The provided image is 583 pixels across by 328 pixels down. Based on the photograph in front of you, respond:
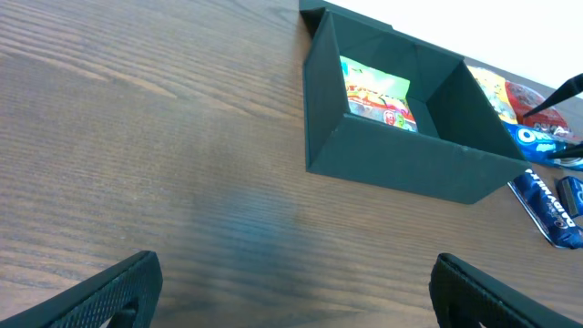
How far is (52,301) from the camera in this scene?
6.2 cm

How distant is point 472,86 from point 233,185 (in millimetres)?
313

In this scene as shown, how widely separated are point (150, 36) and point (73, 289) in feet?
1.100

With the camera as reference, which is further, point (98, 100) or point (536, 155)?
point (536, 155)

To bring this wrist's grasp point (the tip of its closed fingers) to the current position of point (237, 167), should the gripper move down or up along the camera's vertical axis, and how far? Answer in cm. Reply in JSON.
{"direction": "up", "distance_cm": 3.2}

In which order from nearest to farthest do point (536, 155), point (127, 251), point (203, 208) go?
point (127, 251), point (203, 208), point (536, 155)

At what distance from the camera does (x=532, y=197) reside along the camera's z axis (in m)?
0.367

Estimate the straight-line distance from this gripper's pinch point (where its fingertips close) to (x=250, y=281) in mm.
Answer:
127

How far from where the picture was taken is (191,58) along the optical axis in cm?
33.2

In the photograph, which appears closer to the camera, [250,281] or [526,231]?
[250,281]

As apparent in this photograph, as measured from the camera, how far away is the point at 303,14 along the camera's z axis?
1.597 feet

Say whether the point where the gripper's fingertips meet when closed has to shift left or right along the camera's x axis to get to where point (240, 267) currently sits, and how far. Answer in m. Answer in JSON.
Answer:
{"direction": "left", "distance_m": 0.038}

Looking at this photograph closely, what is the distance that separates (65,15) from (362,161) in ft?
1.117

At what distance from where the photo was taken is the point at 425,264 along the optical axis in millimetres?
267

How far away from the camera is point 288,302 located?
0.208 m

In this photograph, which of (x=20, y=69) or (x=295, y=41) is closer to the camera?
(x=20, y=69)

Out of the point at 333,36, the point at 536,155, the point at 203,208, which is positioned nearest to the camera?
the point at 203,208

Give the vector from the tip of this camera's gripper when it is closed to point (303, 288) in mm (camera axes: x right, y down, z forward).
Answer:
(8, 58, 123)

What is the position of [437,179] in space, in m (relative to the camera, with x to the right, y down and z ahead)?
(0.143, 0.014, 0.294)

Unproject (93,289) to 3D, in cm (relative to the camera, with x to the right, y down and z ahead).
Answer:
(-4.6, 2.9, 6.7)

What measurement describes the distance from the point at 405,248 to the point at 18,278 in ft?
0.917

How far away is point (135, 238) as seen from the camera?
7.87 inches

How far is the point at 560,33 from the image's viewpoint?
622 millimetres

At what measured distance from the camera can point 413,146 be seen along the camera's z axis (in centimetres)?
25.4

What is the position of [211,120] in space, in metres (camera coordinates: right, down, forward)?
(-0.080, -0.043, 0.286)

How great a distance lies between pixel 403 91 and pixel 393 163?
18.0cm

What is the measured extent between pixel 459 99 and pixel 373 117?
0.129 m
